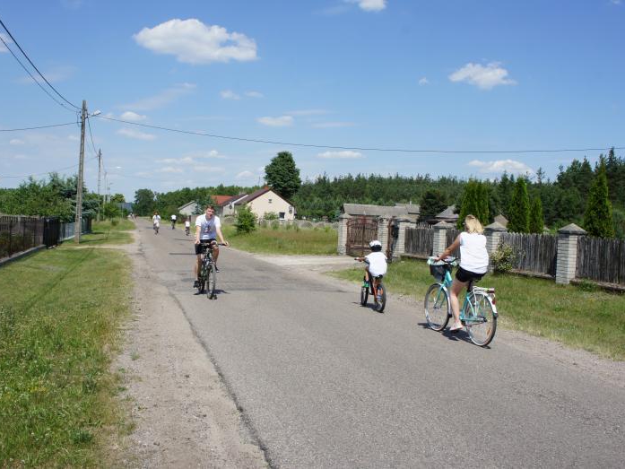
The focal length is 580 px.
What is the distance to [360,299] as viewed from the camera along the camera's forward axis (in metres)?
12.4

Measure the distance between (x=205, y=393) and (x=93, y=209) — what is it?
4306 cm

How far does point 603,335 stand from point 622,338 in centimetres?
29

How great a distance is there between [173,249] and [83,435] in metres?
25.4

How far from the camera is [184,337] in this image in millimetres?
8160

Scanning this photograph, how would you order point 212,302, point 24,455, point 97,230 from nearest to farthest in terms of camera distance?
point 24,455
point 212,302
point 97,230

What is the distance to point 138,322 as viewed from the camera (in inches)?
362

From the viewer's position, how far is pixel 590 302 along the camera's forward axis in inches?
521

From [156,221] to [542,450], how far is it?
49.5 m

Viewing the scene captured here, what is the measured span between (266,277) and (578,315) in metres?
8.48

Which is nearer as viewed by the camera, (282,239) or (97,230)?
(282,239)

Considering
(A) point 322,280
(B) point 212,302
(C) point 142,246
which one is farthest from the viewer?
(C) point 142,246

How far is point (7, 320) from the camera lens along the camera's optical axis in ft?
29.0

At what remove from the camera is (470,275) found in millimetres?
8212

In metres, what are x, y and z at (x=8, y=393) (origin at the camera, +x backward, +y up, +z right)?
(-5.21, -1.43, -2.74)

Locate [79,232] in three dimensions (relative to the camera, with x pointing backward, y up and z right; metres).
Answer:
(-33.68, 0.10, -13.60)

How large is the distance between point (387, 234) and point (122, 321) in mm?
17268

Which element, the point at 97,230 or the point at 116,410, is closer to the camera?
the point at 116,410

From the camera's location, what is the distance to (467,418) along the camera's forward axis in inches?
195

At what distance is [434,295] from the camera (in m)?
9.46

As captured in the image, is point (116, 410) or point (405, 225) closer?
point (116, 410)

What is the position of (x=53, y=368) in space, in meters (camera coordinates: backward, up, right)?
(-6.09, -1.41, -2.73)

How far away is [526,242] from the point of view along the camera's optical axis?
17553 mm
